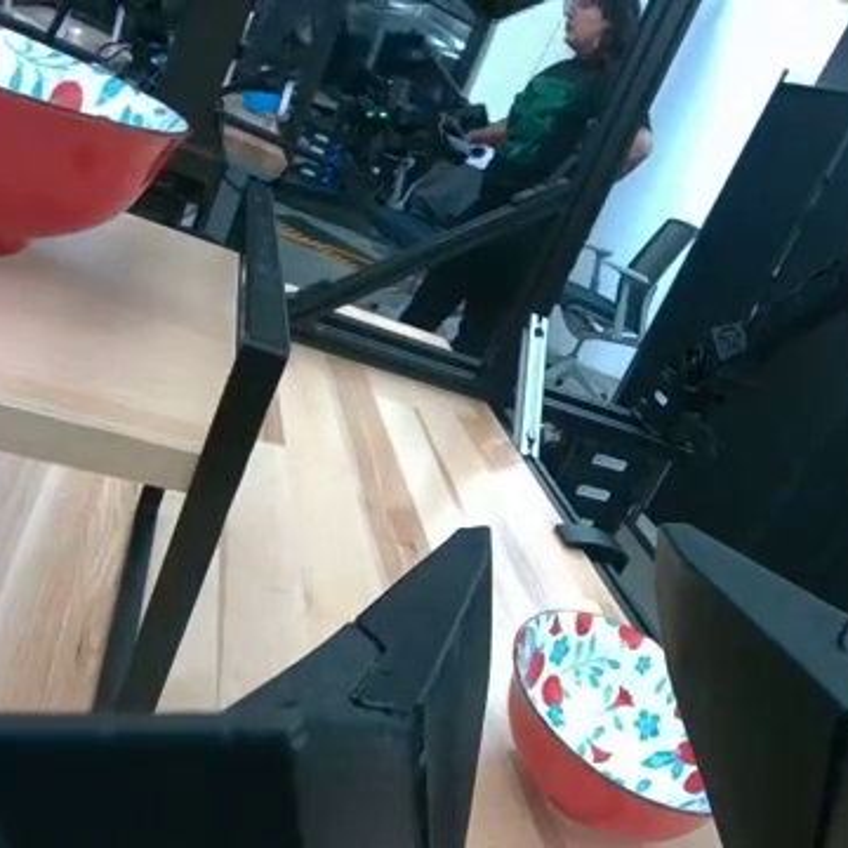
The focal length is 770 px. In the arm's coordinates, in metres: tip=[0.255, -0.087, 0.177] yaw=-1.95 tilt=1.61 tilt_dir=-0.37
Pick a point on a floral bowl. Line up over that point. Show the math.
Floral bowl: pixel (606, 721)
Where the gripper would land: below the picture
Gap right in the picture: about 0.111 m
Gap up in the picture: about 0.222 m
Picture right, in the arm's axes = (cos(yaw), sin(yaw)) = (cos(-1.95), sin(-1.95)) = (-0.370, -0.929)
Picture up, in the arm's axes = (-sin(yaw), cos(yaw)) = (0.929, -0.370)
Move = gap right * picture right + gap up * picture up = 0.111 * (-0.370, -0.929) + 0.222 * (0.929, -0.370) = (0.165, -0.185) m
Goal = tip + move = (0.255, -0.087) + (0.165, -0.185) = (0.420, -0.272) m
Length of the move = sqrt(0.165^2 + (-0.185)^2) = 0.248 m
Lined up already (within 0.02 m)? 0.248 >= 0.02, so no
